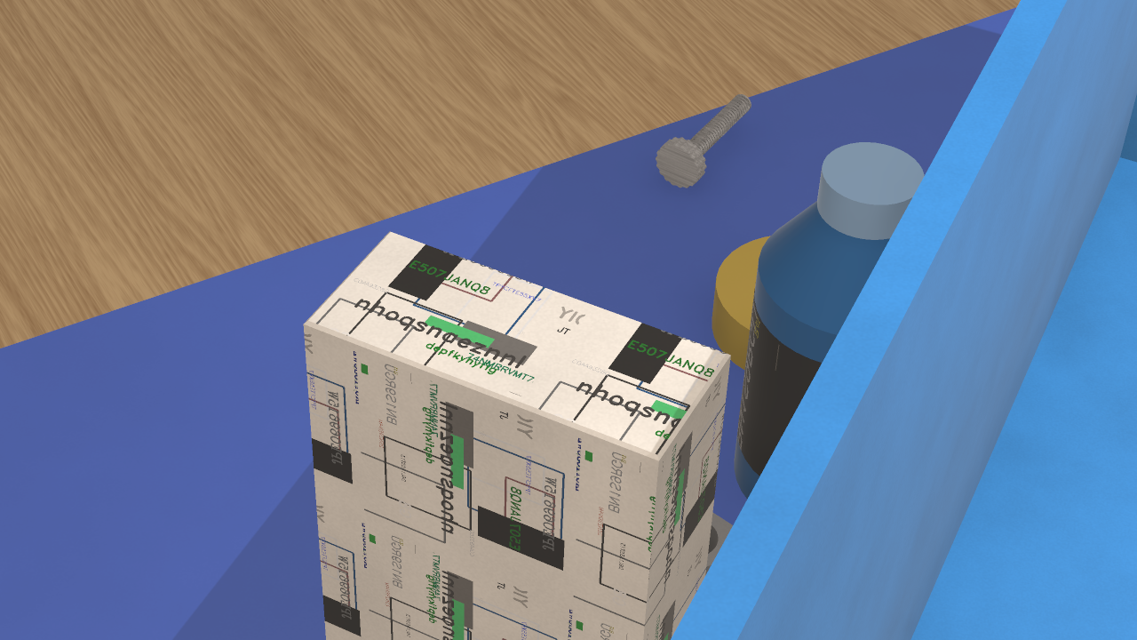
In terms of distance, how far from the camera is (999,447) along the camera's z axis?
0.694 meters

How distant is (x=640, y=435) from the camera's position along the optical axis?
1.441 feet

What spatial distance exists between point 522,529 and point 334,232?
1.620m

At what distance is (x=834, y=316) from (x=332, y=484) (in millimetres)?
181

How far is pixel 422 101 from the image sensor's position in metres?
2.240

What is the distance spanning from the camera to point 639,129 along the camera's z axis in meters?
2.215

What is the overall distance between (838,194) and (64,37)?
1849 millimetres

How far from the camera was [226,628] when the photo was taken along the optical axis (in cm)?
62.9

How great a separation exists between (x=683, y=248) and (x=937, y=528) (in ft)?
0.660

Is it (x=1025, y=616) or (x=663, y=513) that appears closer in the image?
(x=663, y=513)

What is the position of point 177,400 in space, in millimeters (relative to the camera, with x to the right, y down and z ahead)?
(-133, 27, 703)

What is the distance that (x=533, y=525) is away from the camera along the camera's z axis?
0.468 metres

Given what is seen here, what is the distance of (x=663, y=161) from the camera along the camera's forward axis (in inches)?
31.34

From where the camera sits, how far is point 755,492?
376 mm

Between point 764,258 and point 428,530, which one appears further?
point 764,258

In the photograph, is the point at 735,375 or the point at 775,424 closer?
the point at 775,424

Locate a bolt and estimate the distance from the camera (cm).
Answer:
(688, 154), 78.6 cm

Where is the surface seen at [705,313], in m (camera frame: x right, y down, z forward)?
(0.050, -0.002, 0.745)
